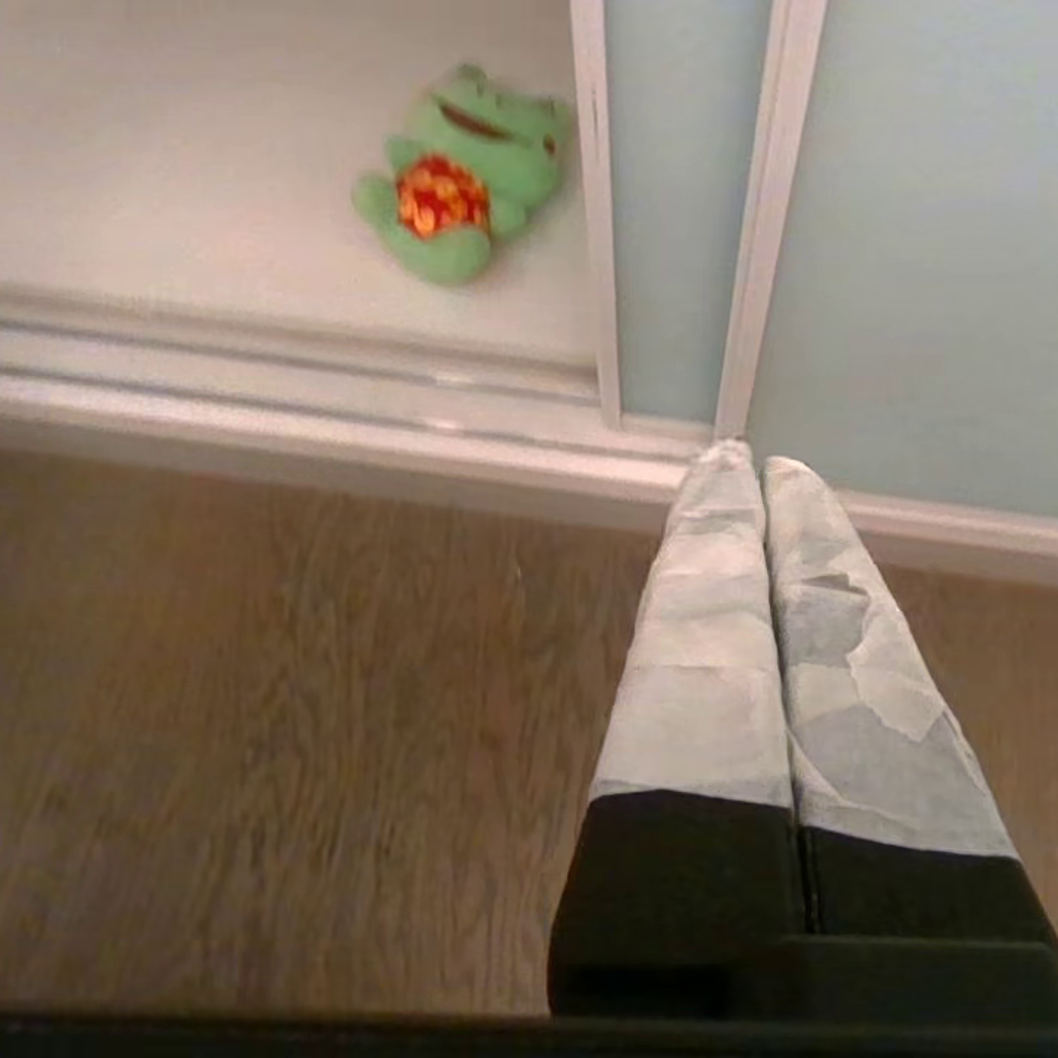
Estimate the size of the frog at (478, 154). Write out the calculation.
Actual size ≈ 16.4 cm
Edge pixels: (392, 255), (529, 96)
Apparent size = sqrt((529 - 392)^2 + (255 - 96)^2) = 210 px
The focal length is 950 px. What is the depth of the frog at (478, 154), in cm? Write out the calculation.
Distance = focal length * actual size / apparent size = 950 * 16.4 / 210 = 74.2 cm
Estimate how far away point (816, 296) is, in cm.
49.4
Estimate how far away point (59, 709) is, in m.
0.686
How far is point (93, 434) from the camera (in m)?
0.743
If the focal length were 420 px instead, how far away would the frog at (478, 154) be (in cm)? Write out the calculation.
Distance = focal length * actual size / apparent size = 420 * 16.4 / 210 = 32.8 cm
